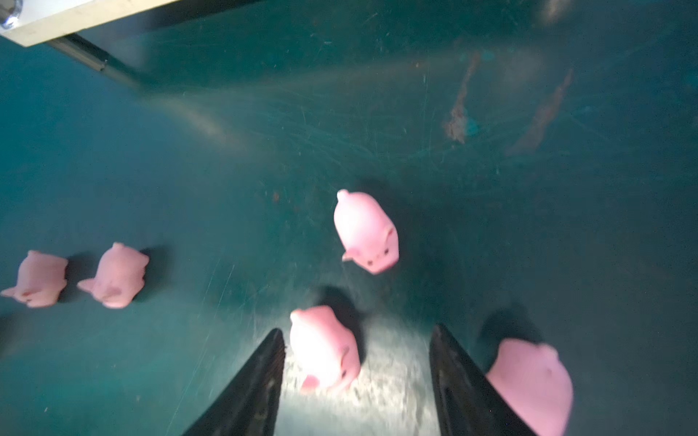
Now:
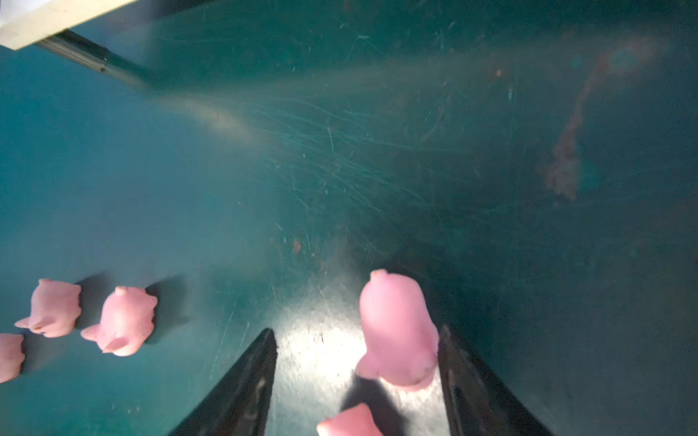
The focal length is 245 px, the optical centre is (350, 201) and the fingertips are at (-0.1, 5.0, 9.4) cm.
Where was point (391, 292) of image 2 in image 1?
[356, 203]
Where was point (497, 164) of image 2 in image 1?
[417, 123]
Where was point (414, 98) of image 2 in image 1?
[363, 83]
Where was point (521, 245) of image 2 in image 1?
[434, 175]
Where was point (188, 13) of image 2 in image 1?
[186, 25]
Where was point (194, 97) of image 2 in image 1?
[190, 89]
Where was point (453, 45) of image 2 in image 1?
[388, 48]
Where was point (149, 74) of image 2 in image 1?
[142, 76]
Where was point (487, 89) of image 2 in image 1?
[410, 76]
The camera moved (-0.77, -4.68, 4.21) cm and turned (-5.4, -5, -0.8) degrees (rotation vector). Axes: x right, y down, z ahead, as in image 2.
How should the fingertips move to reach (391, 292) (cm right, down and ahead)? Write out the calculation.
Same point in image 1: (356, 203)
Lens distortion: small
Corrected for the turn = (356, 203) rotated by (5.4, 5, 0.8) degrees = (378, 180)
Disparity in y = 180 - 292 = -112 px
Pixels from centre = 180 - 201 = -21 px
Depth = (focal length * move down - pixels from centre * move ahead) / disparity = (245 * (-4.68) - (-21) * 4.21) / (-112) = (-1146.6 - (-88.41)) / (-112) = -1058.19 / (-112) = 9.4 cm
Right of the camera ≈ 1.6 cm
Down from the camera ≈ 3.3 cm
Offset = (right, down, depth) - fingertips = (1.6, 3.3, 9.4) - (-0.1, 5.0, 9.4) = (1.7, -1.7, 0.0) cm
Between the fingers? maybe
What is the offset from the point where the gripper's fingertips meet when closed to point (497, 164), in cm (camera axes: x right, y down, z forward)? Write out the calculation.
Same point in image 1: (417, 123)
Lens distortion: small, but non-square pixels can throw off triangulation
Estimated depth ≈ 11.2 cm
Right of the camera = (x - centre x) * depth / focal length = (497 - 350) * 11.2 / 245 = 6.7 cm
Down from the camera = (y - centre y) * depth / focal length = (164 - 201) * 11.2 / 245 = -1.7 cm
Offset = (right, down, depth) - fingertips = (6.7, -1.7, 11.2) - (-0.1, 5.0, 9.4) = (6.8, -6.7, 1.8) cm
Between the fingers? no
